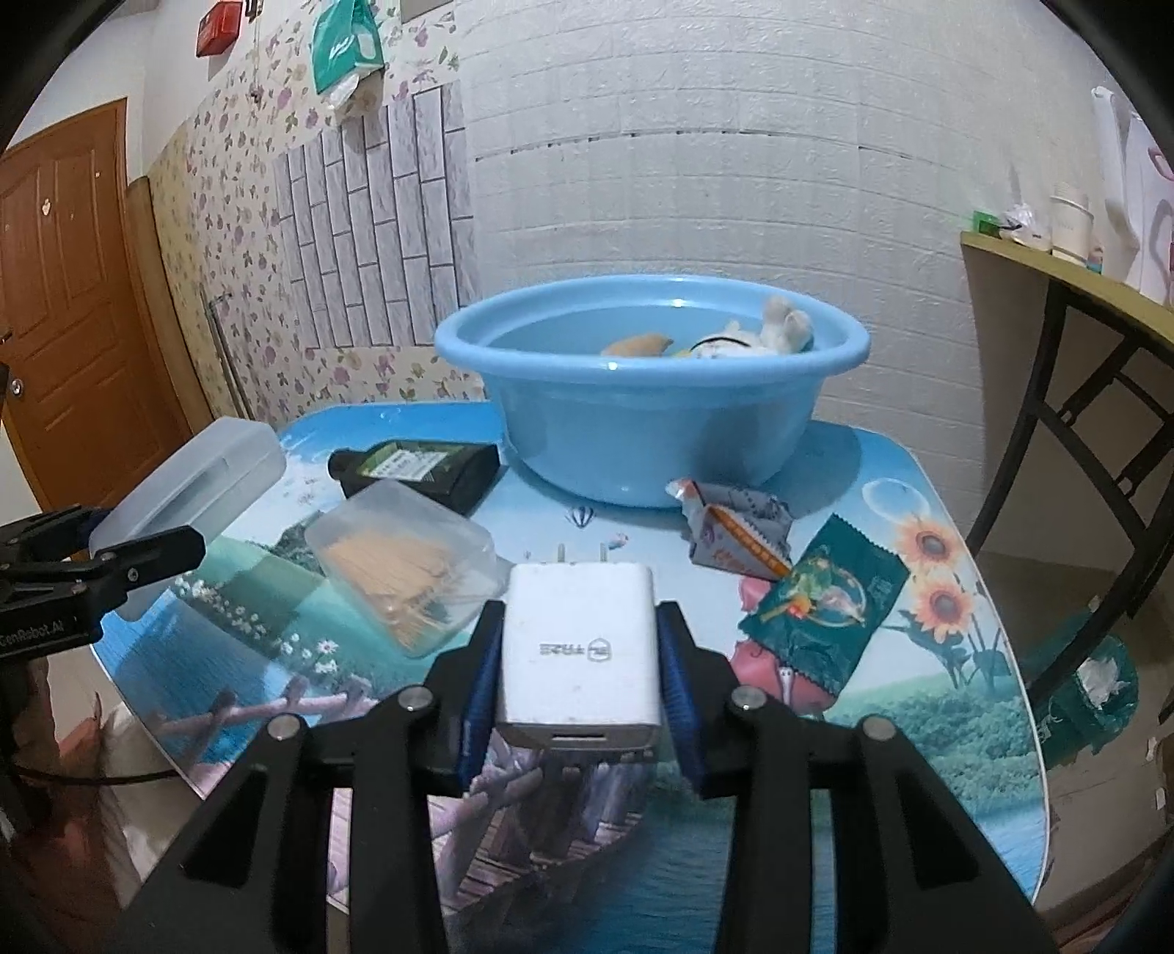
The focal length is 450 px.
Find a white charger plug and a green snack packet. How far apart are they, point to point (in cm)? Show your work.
White charger plug: pixel (580, 677), depth ≈ 9.3 cm
Green snack packet: pixel (821, 614), depth ≈ 15.8 cm
Gap across the image ≈ 9.7 cm
Depth gap = 15.8 - 9.3 = 6.5 cm
Distance = √(gap across the image² + depth gap²) = √(9.7² + 6.5²) = 11.7 cm
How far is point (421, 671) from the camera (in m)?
0.164
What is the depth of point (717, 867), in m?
0.094
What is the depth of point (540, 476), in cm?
27.6
